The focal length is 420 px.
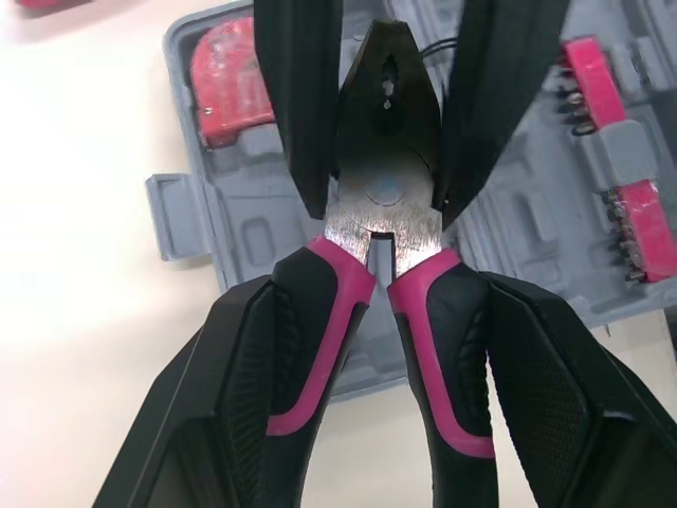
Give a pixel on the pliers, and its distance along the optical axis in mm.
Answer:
[386, 202], 91 mm

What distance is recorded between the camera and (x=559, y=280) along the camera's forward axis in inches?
7.85

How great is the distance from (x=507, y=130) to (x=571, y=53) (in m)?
0.171

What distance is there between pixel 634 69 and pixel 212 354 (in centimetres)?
24.3

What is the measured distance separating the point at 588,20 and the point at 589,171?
0.079 metres

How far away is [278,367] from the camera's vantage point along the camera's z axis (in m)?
0.083

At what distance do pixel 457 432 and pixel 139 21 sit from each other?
25.1 centimetres

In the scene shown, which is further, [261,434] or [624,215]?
[624,215]

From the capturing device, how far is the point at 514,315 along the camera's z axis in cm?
7.9

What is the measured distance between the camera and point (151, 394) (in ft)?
0.213

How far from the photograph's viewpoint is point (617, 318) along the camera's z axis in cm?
18.9

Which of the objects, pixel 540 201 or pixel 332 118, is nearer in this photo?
pixel 332 118

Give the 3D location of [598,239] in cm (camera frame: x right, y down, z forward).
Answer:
(12.6, -0.8, 20.3)

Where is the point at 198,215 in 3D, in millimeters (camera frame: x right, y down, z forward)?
(-66, -19, 191)

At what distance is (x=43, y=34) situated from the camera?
22.2 cm

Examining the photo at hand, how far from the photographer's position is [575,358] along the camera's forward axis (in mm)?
63

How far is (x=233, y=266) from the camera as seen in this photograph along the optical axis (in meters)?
0.192
